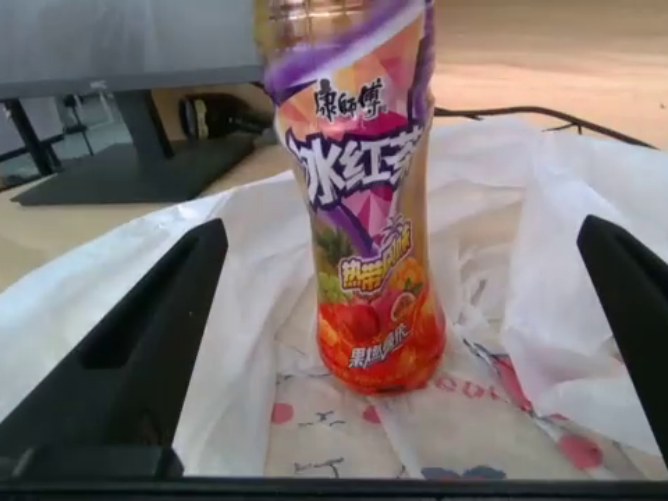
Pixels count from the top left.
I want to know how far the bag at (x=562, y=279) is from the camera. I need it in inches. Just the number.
8.1
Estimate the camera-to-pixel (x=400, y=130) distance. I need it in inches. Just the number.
5.9
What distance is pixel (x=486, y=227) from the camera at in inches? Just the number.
10.3
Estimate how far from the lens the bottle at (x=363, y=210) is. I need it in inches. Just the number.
6.5
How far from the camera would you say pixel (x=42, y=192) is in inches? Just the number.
21.4
